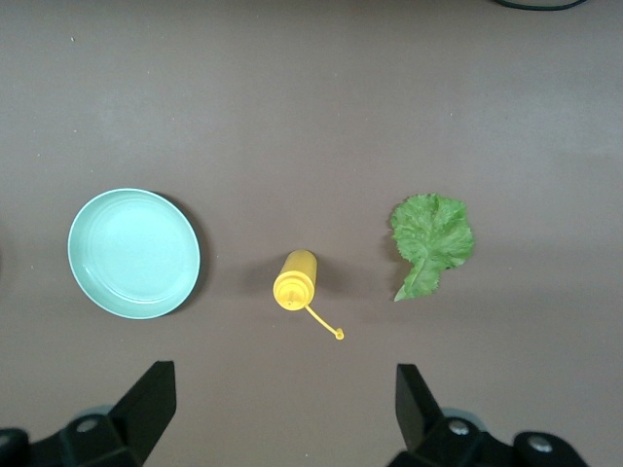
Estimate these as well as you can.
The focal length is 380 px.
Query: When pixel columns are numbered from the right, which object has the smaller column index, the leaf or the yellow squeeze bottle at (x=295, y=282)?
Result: The leaf.
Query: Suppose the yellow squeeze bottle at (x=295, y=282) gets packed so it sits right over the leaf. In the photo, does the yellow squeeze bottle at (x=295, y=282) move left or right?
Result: Right.
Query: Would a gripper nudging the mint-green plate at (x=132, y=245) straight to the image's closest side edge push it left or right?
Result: Left.
